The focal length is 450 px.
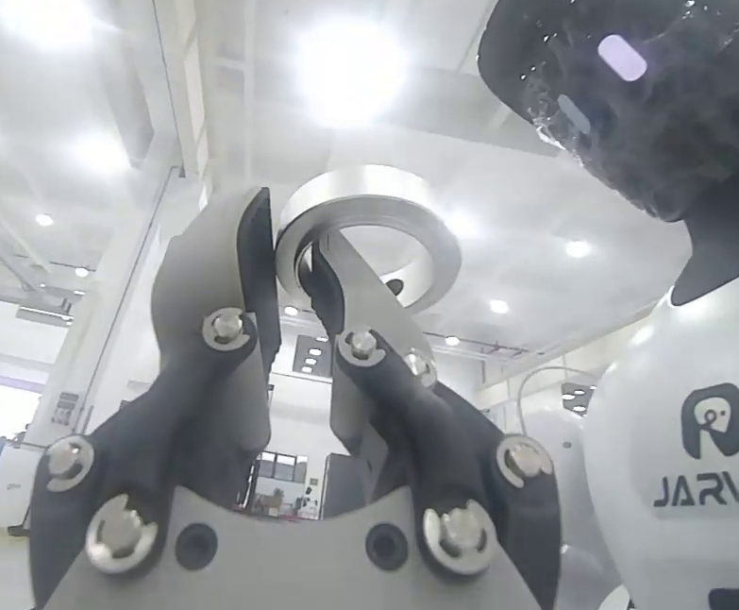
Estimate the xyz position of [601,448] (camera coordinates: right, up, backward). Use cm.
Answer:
(13.8, -8.4, -30.3)

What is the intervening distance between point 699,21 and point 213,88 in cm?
592.4

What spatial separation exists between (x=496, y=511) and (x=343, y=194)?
74 mm

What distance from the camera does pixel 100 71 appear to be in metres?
4.109

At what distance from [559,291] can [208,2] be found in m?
6.707

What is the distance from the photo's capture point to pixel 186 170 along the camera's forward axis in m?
5.861

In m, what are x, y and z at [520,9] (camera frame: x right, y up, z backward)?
(0.117, 0.222, -0.327)

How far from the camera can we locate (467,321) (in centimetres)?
903.8

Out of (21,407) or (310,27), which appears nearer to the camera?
(310,27)

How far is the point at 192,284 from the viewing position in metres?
0.096

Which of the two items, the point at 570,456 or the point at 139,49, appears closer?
the point at 570,456

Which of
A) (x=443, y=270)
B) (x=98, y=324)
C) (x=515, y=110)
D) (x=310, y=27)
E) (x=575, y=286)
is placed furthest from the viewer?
(x=575, y=286)

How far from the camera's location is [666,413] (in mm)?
243

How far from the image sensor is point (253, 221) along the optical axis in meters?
0.112

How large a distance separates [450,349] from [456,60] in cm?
602.0

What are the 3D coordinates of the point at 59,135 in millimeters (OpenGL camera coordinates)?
(-3580, 1924, -4514)

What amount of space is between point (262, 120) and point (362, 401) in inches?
242.50

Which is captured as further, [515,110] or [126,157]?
[126,157]

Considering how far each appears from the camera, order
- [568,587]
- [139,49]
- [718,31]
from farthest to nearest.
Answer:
[139,49] > [568,587] > [718,31]

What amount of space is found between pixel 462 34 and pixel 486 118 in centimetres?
108.7

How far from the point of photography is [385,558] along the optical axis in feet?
0.229

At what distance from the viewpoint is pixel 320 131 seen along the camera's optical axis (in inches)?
225.34

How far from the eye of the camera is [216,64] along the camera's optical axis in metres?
4.879
